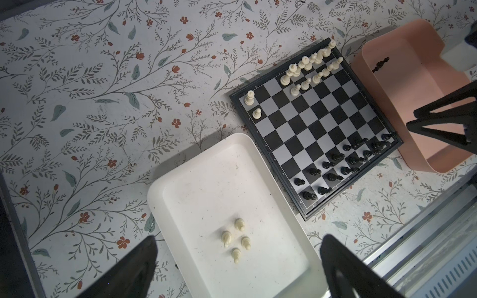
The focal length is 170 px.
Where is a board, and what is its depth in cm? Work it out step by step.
Pixel: (302, 130)
Edges: (279, 66), (354, 181)
Size in the image = sqrt((354 - 279)^2 + (181 - 66)^2) = 137 px
Real size ≈ 24.6 cm
Depth = focal length * real size / size in the image = 170 * 24.6 / 137 = 30.5 cm
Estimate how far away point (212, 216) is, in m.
0.291
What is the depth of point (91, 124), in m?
0.303
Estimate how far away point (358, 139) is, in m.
0.317
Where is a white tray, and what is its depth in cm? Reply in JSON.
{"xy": [222, 186], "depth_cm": 30.0}
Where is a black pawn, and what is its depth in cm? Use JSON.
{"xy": [308, 196], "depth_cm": 28.1}
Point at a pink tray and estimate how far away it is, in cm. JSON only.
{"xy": [416, 78], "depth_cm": 37.6}
